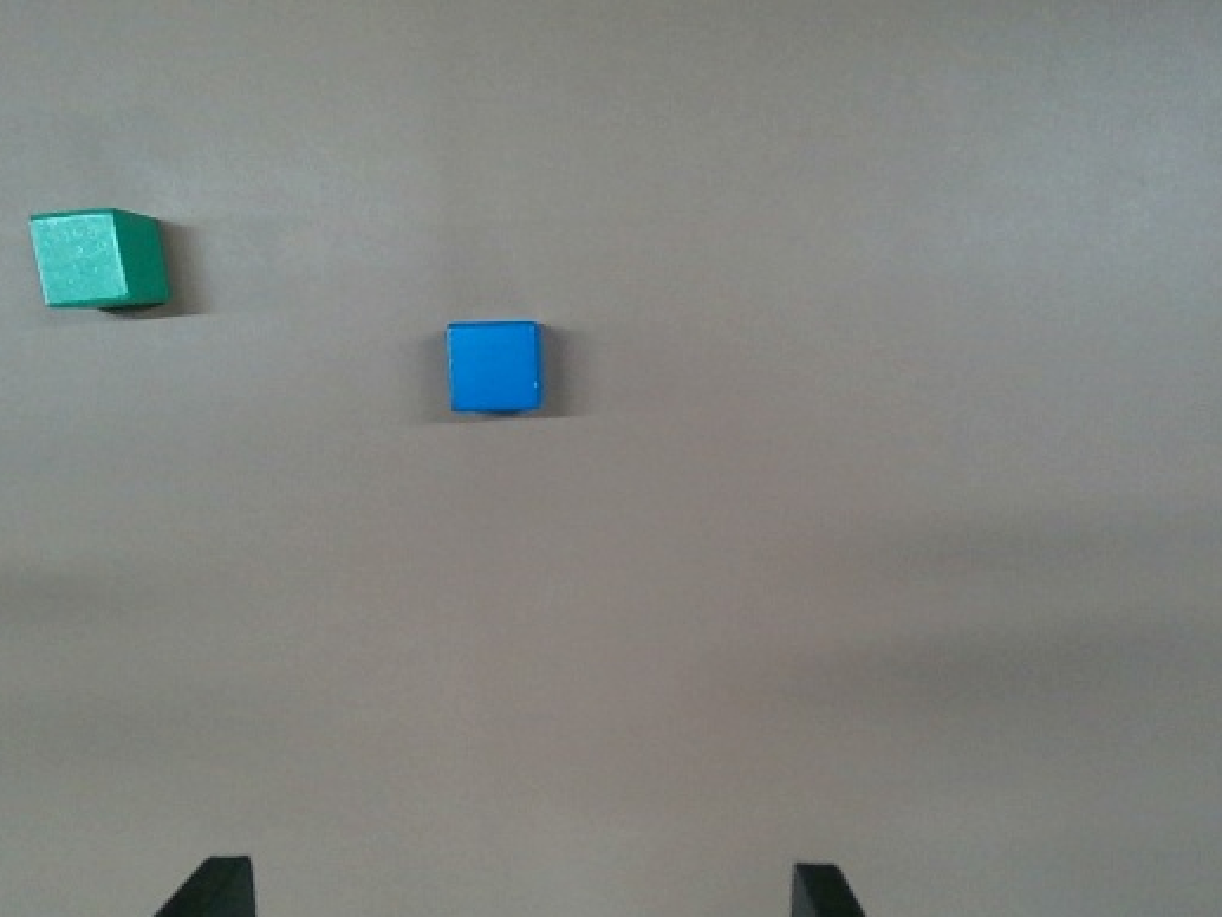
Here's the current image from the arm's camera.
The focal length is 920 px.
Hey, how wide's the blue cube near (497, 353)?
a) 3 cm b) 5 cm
b)

